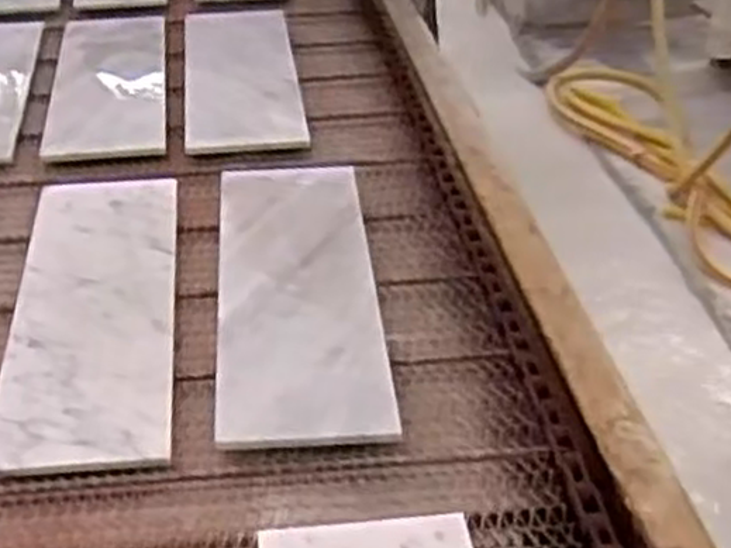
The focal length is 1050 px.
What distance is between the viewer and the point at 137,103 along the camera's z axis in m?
1.539

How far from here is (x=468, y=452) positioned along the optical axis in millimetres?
897

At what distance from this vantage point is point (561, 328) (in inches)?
41.20

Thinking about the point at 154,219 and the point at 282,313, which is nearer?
the point at 282,313

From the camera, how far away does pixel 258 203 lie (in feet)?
4.055

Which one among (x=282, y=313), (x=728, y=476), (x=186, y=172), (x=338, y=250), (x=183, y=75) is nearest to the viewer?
(x=282, y=313)

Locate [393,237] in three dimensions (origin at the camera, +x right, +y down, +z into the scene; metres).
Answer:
(0.032, -0.042, 1.207)

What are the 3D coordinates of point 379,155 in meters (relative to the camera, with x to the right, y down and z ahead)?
(0.018, -0.156, 1.401)

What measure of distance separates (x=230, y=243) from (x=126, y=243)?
12.0cm

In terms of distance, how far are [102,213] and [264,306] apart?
30.3 cm

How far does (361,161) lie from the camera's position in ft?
4.563

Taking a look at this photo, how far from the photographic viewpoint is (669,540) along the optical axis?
2.660ft

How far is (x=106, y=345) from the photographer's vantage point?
1006 mm

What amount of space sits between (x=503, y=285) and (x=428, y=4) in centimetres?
92.2

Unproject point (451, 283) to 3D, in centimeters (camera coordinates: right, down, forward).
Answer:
(9.1, 1.1, 112.5)

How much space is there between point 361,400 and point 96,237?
42.2cm

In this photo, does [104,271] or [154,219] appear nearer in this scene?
[104,271]

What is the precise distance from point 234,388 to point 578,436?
303 mm

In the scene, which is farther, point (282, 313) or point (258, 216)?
point (258, 216)

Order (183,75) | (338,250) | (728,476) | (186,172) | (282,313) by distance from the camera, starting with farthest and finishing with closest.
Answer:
1. (728,476)
2. (183,75)
3. (186,172)
4. (338,250)
5. (282,313)

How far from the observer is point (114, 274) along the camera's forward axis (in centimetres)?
111.1

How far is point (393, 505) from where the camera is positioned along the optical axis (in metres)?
0.854

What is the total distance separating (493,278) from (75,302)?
44.0cm
